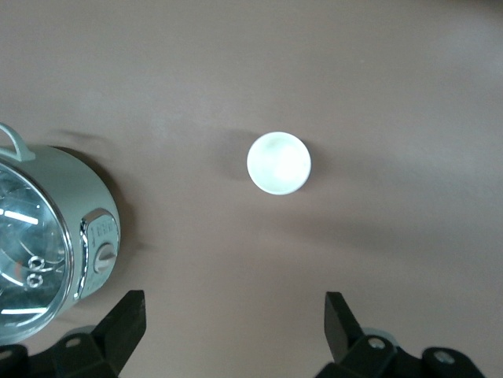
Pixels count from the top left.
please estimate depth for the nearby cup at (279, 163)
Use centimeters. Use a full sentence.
The nearby cup at (279, 163) sits 39 centimeters from the camera.

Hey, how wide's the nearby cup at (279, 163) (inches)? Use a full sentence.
The width across the nearby cup at (279, 163) works out to 3 inches.

